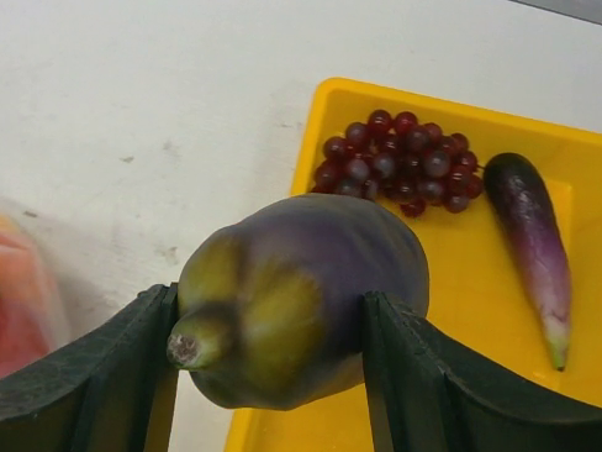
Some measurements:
In the actual world, pixel (495, 336) is how far from pixel (333, 405)? Reply in plain English. Answer: About 13.8 centimeters apart.
Range to pixel (24, 253)? Reply in plain English. Answer: About 34.1 centimeters.
Depth of pixel (495, 336) from the viewer? Reply in plain English. Answer: Its depth is about 42.2 centimeters.
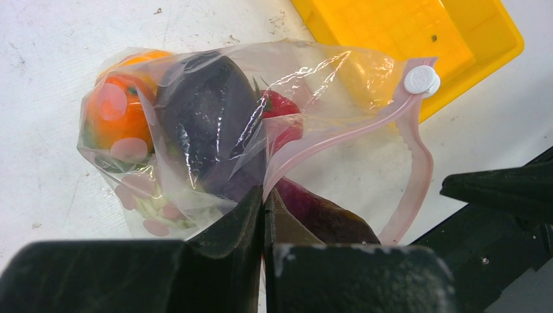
In the actual world, pixel (392, 13) is how far from pixel (495, 163)? Reply in plain English. Answer: About 27.6 centimeters apart.
Range to pixel (392, 13)? Reply in plain English. Answer: About 41.3 centimeters.
Depth of pixel (494, 116) from the viewer? Reply in plain English. Answer: Its depth is about 43.4 centimeters.
